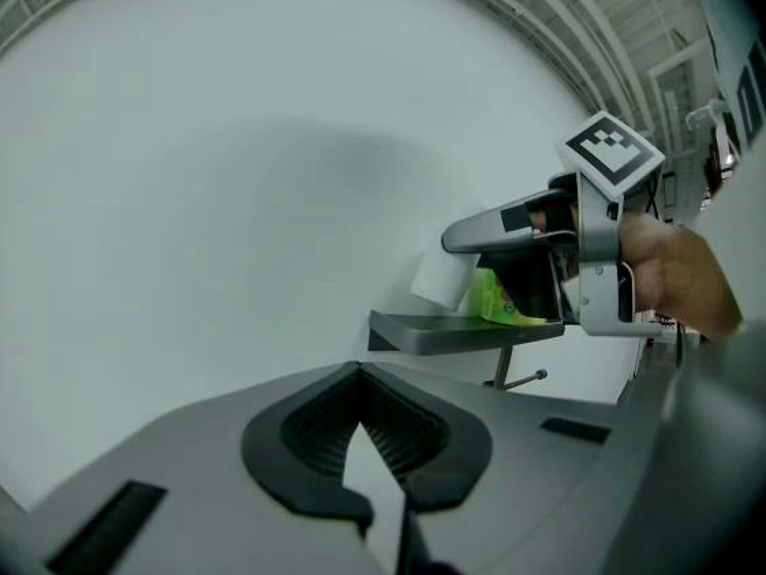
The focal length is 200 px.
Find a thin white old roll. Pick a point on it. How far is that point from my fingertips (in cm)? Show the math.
Where the fingertips would meet: pixel (372, 361), depth ~ 11.0 cm
Thin white old roll: pixel (443, 280), depth ~ 18.4 cm
Forward = object depth - fingertip depth = 18.4 - 11.0 = 7.4 cm
Right of the fingertips ~ 7.1 cm
Down from the fingertips ~ -4.0 cm
Straight-line distance = sqrt(forward**2 + right**2 + down**2) = sqrt(7.4**2 + 7.1**2 + (-4.0)**2) = 11.0 cm
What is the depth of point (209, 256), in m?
0.19
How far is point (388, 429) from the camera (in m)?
0.08
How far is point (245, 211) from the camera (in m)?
0.20
